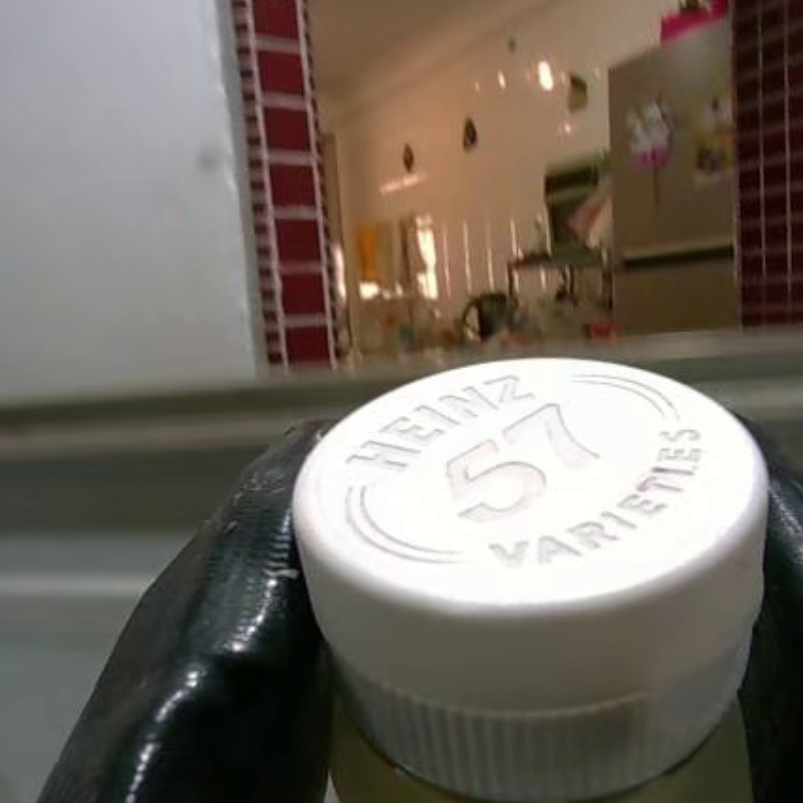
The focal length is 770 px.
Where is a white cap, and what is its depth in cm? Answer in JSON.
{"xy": [530, 536], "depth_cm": 6.0}
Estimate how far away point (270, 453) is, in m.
0.079
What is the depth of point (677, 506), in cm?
6.1
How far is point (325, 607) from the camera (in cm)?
6.1
